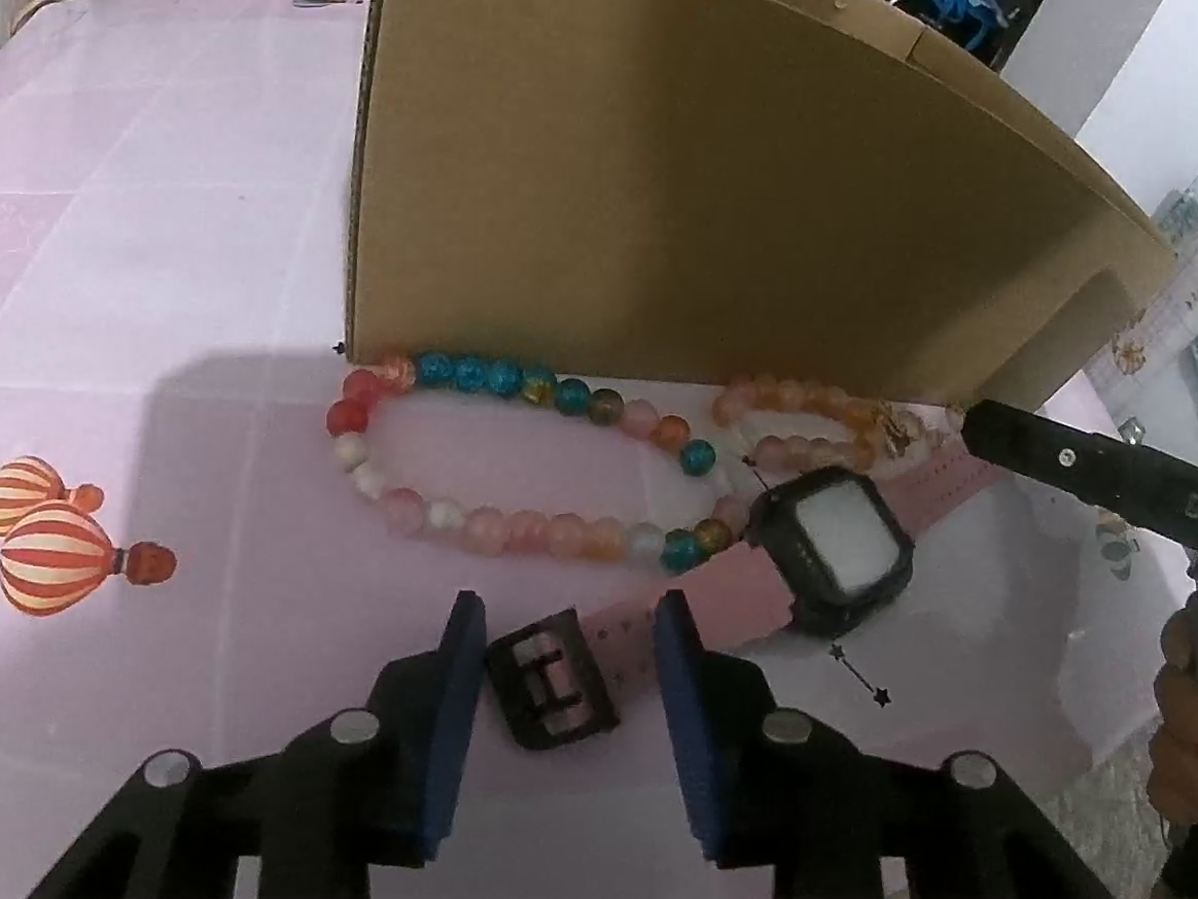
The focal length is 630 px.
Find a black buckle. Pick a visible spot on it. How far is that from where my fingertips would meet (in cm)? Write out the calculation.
Where the fingertips would meet: at (572, 622), depth ≈ 13.1 cm
Black buckle: at (554, 692), depth ≈ 11.5 cm
Forward = object depth - fingertip depth = 11.5 - 13.1 = -1.6 cm
Right of the fingertips ≈ -0.4 cm
Down from the fingertips ≈ 1.0 cm
Straight-line distance = sqrt(forward^2 + right^2 + down^2) = sqrt((-1.6)^2 + (-0.4)^2 + 1.0^2) = 1.9 cm
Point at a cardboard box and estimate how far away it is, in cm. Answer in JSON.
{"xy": [672, 193], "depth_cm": 13.1}
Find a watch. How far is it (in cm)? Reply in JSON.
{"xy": [839, 553], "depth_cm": 14.8}
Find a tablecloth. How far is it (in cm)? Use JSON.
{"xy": [106, 265], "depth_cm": 15.4}
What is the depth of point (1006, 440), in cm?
16.0
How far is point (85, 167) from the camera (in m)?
0.18
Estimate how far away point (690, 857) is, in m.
0.11
